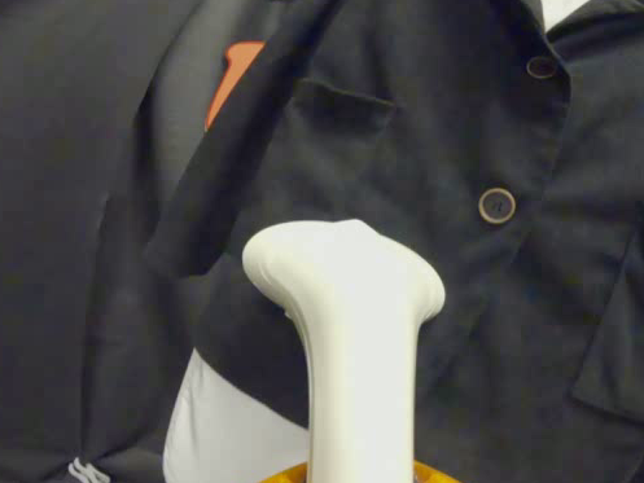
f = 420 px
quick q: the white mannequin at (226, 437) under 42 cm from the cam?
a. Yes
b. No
a.
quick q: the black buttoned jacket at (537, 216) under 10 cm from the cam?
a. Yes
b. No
b.
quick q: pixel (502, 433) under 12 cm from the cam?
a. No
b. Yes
a.
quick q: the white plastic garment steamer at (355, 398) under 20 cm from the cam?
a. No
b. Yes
b.
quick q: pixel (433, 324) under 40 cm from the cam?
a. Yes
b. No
a.
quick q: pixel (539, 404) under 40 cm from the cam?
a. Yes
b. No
a.
